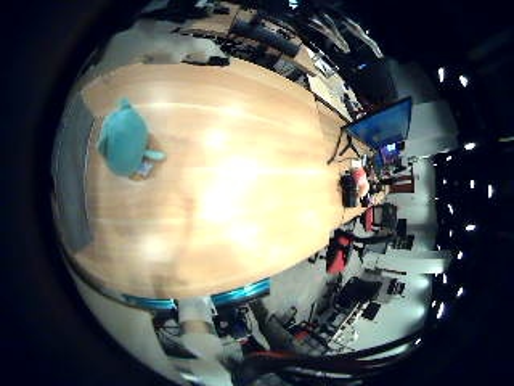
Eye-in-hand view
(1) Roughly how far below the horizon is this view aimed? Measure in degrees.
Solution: Approx. 64 deg
